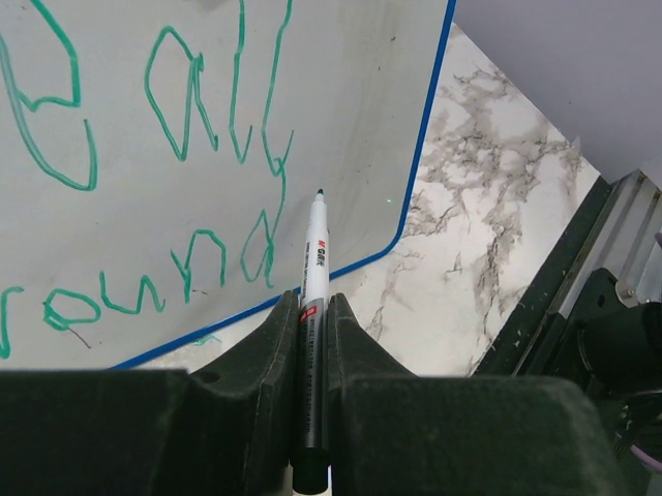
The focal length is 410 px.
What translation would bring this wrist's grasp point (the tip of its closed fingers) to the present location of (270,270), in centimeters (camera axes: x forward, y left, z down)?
(9.0, 3.1, -0.9)

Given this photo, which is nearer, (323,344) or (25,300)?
(323,344)

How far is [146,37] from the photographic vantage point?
0.141 meters

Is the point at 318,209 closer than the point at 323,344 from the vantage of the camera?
No

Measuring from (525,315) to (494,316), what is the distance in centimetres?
5.7

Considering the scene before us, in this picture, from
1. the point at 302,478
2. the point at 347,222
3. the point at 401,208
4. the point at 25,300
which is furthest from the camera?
the point at 401,208

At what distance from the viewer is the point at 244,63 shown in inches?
6.57

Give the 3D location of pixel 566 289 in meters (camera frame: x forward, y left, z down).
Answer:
(0.393, -0.227, 0.036)

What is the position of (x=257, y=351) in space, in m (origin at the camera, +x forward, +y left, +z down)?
(0.091, 0.017, 0.022)

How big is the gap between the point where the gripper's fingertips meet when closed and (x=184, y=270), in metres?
0.087

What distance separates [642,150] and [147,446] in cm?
64.1

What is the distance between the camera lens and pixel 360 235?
27.9 centimetres

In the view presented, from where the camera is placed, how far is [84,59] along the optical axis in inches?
5.23

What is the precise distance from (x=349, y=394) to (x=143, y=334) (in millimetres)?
206

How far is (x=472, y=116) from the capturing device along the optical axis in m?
0.437

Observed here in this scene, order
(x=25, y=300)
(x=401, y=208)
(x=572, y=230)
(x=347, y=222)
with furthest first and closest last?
(x=572, y=230) > (x=401, y=208) > (x=347, y=222) > (x=25, y=300)

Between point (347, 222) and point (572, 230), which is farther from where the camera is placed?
point (572, 230)

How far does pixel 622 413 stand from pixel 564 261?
0.515ft

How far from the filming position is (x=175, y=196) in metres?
0.178

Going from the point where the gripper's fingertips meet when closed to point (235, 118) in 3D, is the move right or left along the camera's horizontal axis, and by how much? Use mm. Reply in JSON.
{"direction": "left", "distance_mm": 36}

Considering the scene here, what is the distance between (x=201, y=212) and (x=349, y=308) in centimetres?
9.8

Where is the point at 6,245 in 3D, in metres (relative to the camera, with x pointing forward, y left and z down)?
(0.150, 0.122, -0.003)

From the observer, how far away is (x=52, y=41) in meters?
0.126

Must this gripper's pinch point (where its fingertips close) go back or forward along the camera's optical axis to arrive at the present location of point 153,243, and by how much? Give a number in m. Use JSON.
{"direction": "forward", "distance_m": 0.035}

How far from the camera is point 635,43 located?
0.454 m

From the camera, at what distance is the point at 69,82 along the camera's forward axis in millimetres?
134

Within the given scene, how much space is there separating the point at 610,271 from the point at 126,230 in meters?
0.454
